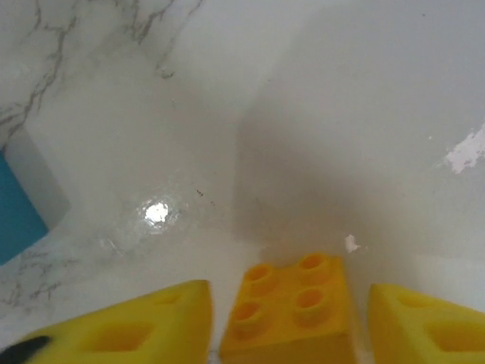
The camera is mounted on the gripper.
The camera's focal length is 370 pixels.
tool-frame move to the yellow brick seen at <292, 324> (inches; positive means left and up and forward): +0.0, +0.0, -0.3
